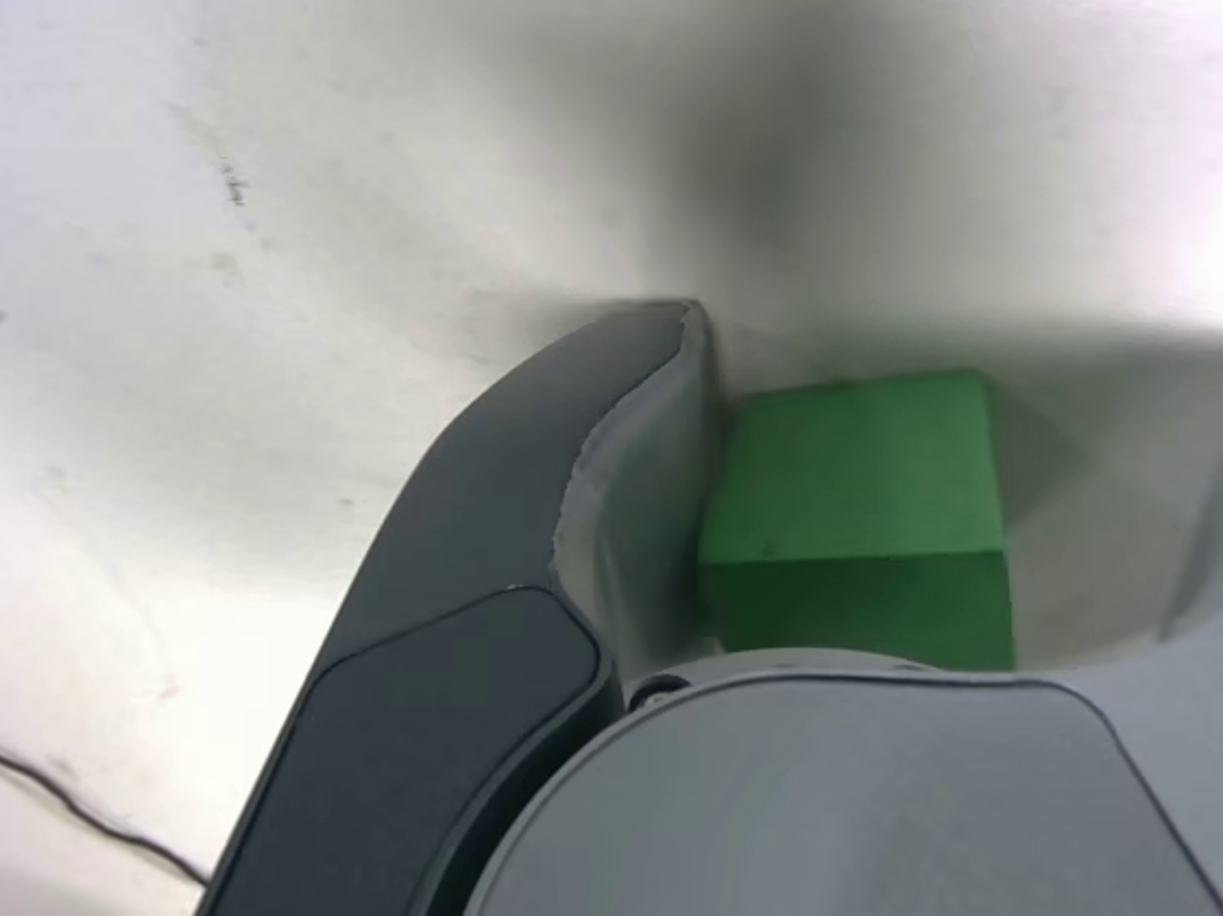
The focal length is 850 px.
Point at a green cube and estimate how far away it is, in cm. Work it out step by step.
Position in the image: (855, 517)
Edges: (701, 541), (1001, 519)
Apparent size = √((1001 - 701)² + (541 - 519)²) = 301 px
Physical size ≈ 3.9 cm
Distance from the camera = focal length × physical size / apparent size = 850 × 3.9 / 301 = 11.0 cm
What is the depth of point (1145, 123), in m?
0.11
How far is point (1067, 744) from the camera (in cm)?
5.4
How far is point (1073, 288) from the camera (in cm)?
12.3
